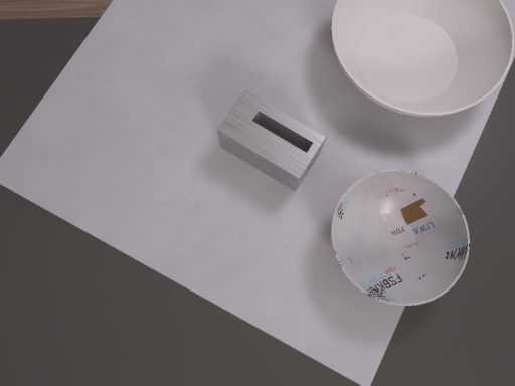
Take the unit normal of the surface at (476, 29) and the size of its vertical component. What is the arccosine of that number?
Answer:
~49°
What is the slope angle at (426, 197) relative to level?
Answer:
~56°
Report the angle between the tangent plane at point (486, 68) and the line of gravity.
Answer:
~37°
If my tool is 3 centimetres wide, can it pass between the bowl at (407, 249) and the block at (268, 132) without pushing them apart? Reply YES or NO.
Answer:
YES
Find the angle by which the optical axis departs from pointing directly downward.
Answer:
~15°
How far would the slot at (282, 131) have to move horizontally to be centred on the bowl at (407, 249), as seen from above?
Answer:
~15 centimetres
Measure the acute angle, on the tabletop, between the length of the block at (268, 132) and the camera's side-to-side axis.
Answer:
~32°
